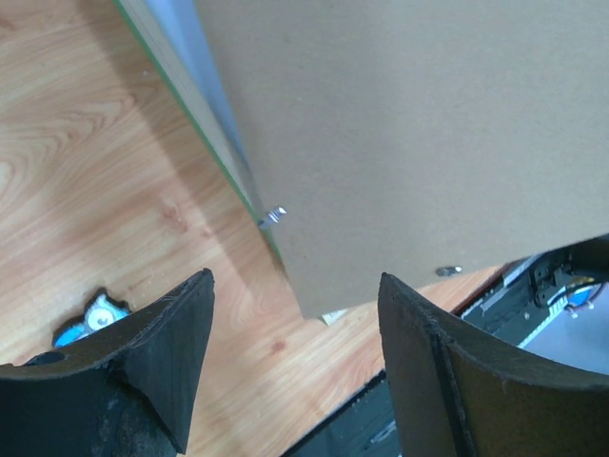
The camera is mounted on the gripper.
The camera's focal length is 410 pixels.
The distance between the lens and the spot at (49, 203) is 30.3cm.
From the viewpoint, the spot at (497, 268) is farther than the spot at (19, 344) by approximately 25.4cm.
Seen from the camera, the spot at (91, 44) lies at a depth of 29.8cm.
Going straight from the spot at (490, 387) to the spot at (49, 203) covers 32.7cm.
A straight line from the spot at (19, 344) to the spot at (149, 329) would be 29.3cm long.
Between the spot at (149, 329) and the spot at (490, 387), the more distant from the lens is the spot at (149, 329).
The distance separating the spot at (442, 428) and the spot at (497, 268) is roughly 53.3cm.
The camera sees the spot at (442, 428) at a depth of 8.4cm.
